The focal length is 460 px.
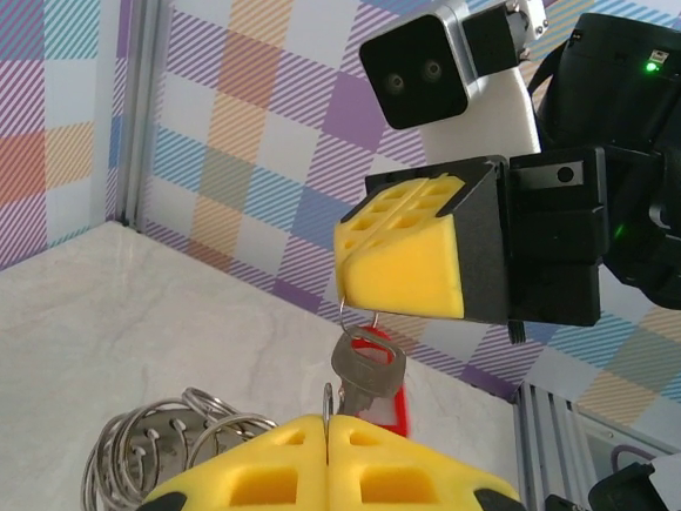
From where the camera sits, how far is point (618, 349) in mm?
684

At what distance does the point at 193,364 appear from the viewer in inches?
21.75

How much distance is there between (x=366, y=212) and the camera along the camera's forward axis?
178 millimetres

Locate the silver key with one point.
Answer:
(366, 374)

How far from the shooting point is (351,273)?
0.145 meters

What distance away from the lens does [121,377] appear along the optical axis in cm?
50.1

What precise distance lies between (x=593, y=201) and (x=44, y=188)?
681 millimetres

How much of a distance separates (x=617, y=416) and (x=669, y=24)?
1.799 feet

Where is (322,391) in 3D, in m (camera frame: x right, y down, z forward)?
(-0.023, 0.174, 0.583)

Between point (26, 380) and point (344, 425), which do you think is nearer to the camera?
point (344, 425)

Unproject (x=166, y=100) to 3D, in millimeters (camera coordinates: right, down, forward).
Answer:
(-280, -249, 733)

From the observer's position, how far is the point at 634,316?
2.164 ft

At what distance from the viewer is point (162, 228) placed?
832mm

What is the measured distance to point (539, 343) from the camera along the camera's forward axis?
0.714 m

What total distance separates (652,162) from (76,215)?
74.3 centimetres

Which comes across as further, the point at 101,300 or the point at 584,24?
the point at 101,300

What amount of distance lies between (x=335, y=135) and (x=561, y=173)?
1.737ft

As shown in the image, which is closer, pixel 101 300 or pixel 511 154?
pixel 511 154
